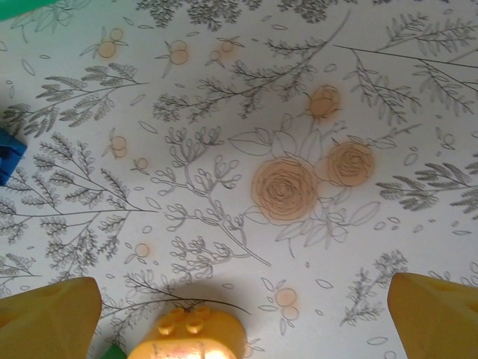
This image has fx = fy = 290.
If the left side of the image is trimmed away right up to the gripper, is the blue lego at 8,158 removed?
Yes
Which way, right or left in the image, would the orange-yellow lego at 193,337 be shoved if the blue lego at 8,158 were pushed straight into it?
Right
